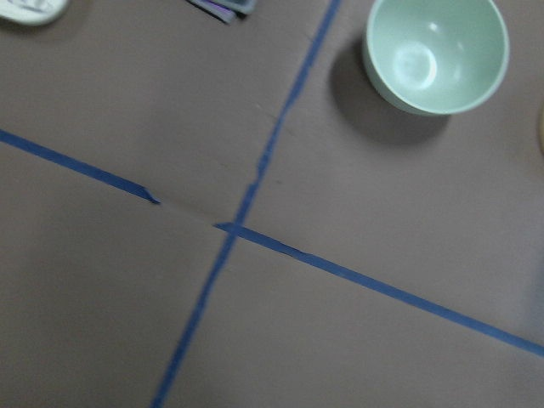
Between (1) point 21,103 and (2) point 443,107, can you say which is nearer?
(1) point 21,103

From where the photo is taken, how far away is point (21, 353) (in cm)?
33.2

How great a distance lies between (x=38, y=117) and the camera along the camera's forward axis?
1.139 feet

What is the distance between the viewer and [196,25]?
0.371 meters

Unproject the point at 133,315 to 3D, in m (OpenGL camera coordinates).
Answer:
(-0.123, -0.100, -0.346)

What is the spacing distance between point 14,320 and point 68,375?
0.065 meters

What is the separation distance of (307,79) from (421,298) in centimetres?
24.0

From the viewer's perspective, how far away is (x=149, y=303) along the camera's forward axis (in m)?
0.348

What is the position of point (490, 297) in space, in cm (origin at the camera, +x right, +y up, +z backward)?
(21.7, -9.5, -39.1)

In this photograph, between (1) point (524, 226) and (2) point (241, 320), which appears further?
(1) point (524, 226)

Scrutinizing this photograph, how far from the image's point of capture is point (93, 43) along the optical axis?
358mm

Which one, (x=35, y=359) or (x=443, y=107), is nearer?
(x=35, y=359)

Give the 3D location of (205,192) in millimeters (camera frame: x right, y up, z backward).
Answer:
(-62, 9, -362)

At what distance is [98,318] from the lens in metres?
0.342

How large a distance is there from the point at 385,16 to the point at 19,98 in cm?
34.4

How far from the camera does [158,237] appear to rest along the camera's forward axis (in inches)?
13.91

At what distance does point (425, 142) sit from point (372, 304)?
0.553ft

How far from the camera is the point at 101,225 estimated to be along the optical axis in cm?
34.8

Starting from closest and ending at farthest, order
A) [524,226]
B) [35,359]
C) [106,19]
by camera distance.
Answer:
[35,359] → [106,19] → [524,226]

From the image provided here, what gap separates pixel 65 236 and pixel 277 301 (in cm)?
19.7

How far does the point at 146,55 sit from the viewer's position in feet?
1.192

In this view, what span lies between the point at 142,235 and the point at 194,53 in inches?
6.92

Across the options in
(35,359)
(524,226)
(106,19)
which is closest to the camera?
(35,359)
